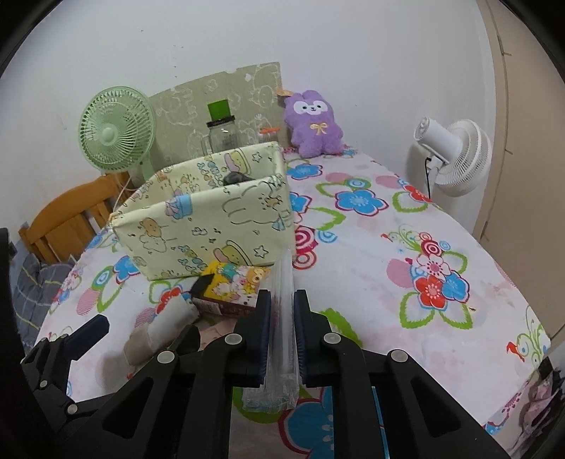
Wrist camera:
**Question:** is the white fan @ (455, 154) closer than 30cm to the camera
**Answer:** no

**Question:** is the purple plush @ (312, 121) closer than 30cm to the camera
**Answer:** no

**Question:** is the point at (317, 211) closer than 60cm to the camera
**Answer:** yes

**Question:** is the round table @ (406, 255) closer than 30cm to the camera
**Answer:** yes

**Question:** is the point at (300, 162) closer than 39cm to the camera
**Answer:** no

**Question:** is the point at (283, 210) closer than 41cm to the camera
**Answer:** yes

